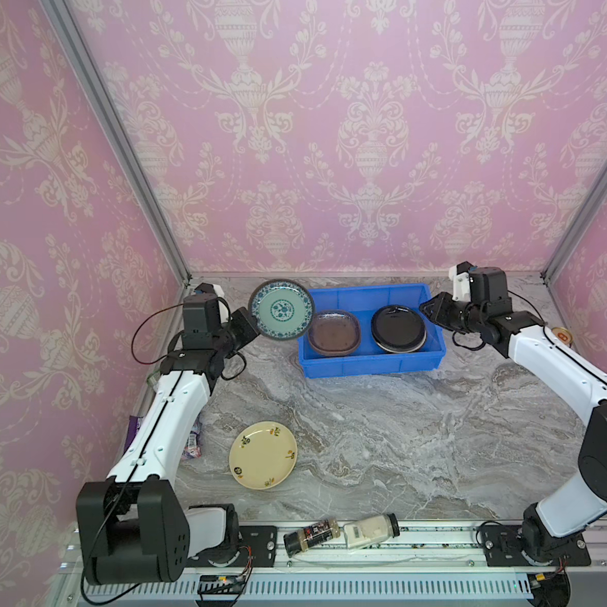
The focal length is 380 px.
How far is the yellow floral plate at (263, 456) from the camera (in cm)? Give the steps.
Actual size ≈ 15.4 cm
Edges: (229, 456), (297, 456)
Size in pixels = 297 − 229 = 68 px
Distance = focal length × actual size ÷ size in pixels = 380 × 15.4 ÷ 68 = 86.1 cm
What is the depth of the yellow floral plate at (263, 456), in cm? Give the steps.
Actual size ≈ 15.3 cm
Edges: (263, 421), (263, 491)
Size in pixels = 491 − 421 = 70 px
Distance = focal length × actual size ÷ size in pixels = 380 × 15.3 ÷ 70 = 83.1 cm
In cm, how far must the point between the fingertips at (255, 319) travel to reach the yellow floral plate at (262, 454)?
30.9
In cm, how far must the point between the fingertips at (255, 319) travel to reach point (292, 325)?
8.3
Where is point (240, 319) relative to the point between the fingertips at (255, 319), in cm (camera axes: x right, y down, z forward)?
-0.2, -0.2, -10.8
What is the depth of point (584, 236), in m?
1.11
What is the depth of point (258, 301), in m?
0.87
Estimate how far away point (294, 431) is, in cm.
90.8
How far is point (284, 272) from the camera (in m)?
1.27
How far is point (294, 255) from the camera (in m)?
1.21
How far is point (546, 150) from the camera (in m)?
0.95
